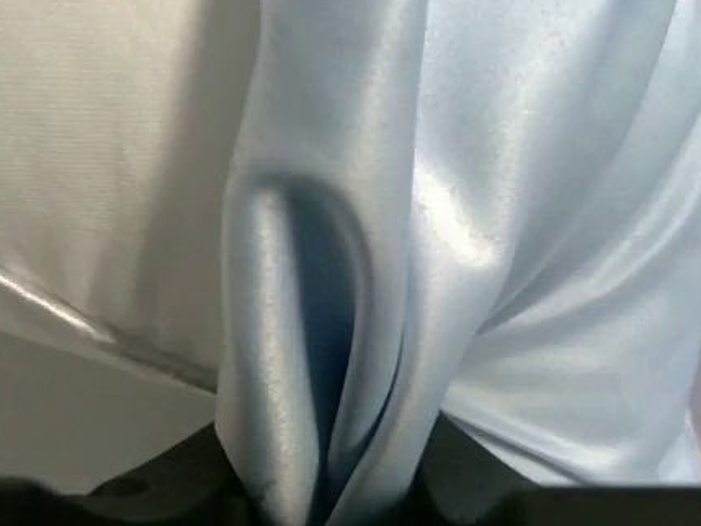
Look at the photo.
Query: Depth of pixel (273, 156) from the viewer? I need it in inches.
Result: 3.5 in
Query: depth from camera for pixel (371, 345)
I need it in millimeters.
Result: 87 mm
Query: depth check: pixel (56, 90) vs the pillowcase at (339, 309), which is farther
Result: Pixel (56, 90)
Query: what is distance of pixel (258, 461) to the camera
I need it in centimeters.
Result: 8.8 cm
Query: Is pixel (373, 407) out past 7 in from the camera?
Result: No
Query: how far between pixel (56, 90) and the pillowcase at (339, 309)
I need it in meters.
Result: 0.091 m
